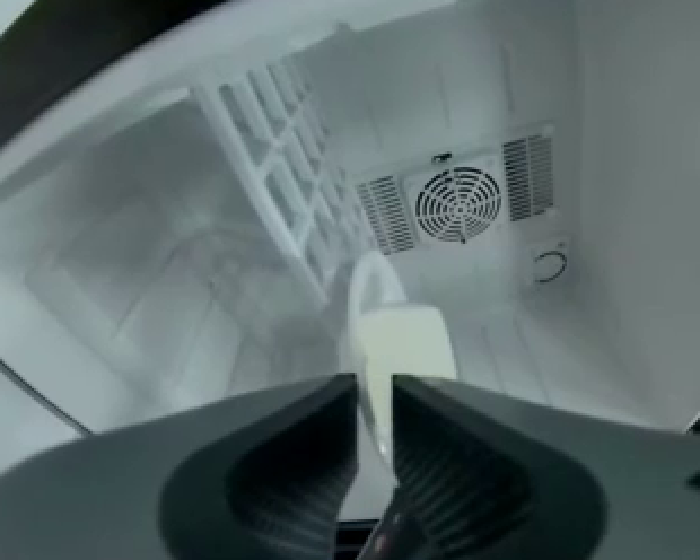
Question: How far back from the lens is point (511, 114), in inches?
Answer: 9.4 inches

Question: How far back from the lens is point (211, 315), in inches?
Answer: 12.7 inches

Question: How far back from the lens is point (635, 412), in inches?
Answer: 10.3 inches

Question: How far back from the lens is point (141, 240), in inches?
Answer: 9.8 inches

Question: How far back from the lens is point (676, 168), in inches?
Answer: 6.1 inches

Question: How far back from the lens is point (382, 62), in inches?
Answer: 8.6 inches

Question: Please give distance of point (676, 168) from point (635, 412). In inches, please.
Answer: 9.2 inches

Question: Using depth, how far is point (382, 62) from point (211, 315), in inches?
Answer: 10.7 inches

